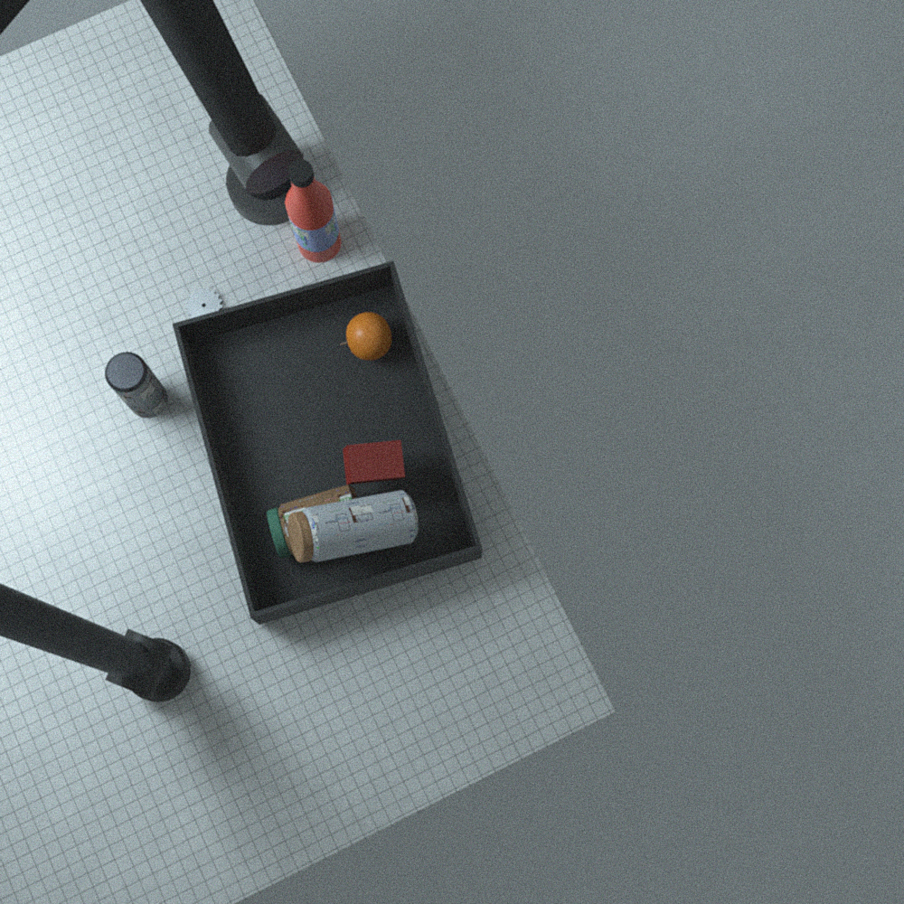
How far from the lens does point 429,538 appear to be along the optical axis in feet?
5.96

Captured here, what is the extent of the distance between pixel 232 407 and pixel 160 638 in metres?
0.32

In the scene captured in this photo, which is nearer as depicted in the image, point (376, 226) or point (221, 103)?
point (221, 103)

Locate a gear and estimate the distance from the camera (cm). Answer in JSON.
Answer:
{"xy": [202, 301], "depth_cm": 189.0}

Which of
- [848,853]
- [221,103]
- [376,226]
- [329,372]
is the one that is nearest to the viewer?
[221,103]

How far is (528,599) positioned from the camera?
1801mm

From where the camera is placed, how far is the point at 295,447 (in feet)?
6.06

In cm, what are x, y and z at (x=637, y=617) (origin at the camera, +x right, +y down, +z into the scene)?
(34.2, 30.5, 256.3)

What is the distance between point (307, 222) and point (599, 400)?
3.343 ft

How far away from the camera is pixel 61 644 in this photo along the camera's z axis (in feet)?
4.65

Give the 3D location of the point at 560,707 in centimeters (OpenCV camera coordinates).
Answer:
(13.7, 32.4, 176.9)

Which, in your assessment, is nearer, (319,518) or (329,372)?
(319,518)

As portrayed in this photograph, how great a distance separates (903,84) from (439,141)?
942 mm

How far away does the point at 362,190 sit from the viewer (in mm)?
2763

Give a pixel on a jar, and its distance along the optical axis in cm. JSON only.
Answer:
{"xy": [353, 526], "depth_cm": 168.6}

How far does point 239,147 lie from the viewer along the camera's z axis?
1732mm

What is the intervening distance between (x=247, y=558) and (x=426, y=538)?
23.4 centimetres

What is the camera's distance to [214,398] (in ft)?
6.11

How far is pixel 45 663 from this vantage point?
5.862 feet
